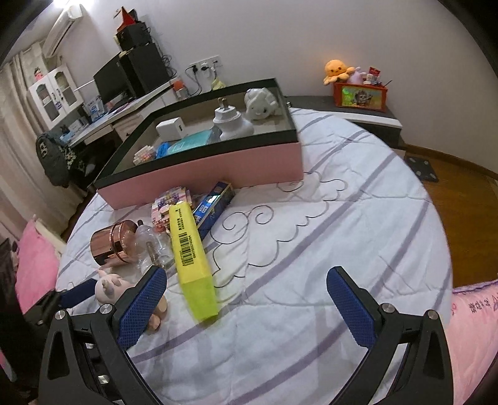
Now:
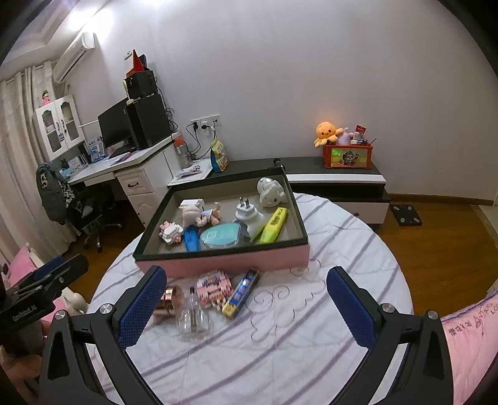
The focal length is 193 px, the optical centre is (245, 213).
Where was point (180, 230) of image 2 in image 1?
[150, 148]
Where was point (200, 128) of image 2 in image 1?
[200, 70]
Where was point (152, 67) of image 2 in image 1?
[143, 19]
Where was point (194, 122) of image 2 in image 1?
[194, 65]
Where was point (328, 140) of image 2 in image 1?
[339, 78]
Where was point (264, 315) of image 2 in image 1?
[233, 247]
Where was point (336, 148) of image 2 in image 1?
[347, 86]
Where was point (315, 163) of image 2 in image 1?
[324, 101]
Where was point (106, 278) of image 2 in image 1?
[80, 218]
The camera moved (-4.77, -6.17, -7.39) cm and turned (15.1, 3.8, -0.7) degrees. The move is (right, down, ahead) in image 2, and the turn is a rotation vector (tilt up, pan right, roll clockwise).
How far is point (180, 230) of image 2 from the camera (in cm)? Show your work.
In image 1: (150, 148)
Lens distortion: too large to triangulate
Depth ≈ 36.7 cm
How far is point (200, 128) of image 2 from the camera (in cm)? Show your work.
In image 1: (200, 70)
Lens distortion: too large to triangulate
Depth ≈ 138.0 cm
